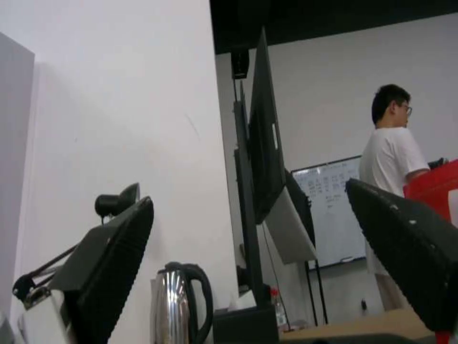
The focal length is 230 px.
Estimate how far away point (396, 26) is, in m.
3.318
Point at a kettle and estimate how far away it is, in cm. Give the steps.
Position in the image: (179, 306)
Edge pixels: (151, 302), (213, 302)
Size in the image = 213 − 151 = 62 px
True size ≈ 21.6 cm
Distance from the camera = focal length × true size ÷ size in the image = 230 × 21.6 ÷ 62 = 80.1 cm
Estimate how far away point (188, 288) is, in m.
0.830
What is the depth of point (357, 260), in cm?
276.2
